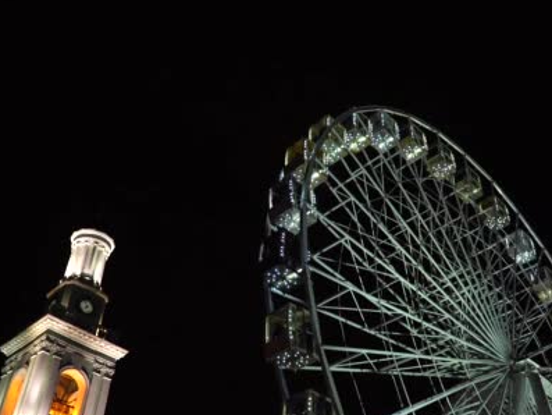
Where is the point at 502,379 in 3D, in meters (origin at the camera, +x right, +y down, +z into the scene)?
(5.58, 4.23, 19.38)

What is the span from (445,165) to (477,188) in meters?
1.57

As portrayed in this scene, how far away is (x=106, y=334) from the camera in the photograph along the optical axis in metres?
38.4

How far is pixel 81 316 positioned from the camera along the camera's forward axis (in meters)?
38.0

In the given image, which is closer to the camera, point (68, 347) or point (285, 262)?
point (285, 262)

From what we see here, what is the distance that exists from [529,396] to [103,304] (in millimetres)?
24577

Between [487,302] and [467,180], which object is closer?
[487,302]

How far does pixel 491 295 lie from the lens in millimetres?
21427

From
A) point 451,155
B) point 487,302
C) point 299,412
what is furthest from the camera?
point 451,155

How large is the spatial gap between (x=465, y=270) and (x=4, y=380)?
24.4 m

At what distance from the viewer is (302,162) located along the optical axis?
22.4 m

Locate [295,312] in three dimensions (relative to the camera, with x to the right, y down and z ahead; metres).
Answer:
(0.47, 2.55, 19.23)

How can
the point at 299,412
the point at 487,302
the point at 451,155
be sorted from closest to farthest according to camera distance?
the point at 299,412
the point at 487,302
the point at 451,155

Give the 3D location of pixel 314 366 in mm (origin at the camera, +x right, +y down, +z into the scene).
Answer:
(927, 3782, 18799)

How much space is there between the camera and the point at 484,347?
64.8 ft

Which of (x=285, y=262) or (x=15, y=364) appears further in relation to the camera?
(x=15, y=364)

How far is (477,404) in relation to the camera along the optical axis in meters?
19.8

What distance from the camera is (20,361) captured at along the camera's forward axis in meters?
36.6

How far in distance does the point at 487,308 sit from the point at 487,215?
622cm

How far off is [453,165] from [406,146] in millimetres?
1916

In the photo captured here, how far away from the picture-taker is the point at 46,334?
3608 cm

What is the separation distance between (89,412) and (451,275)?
817 inches

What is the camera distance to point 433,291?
20934 millimetres
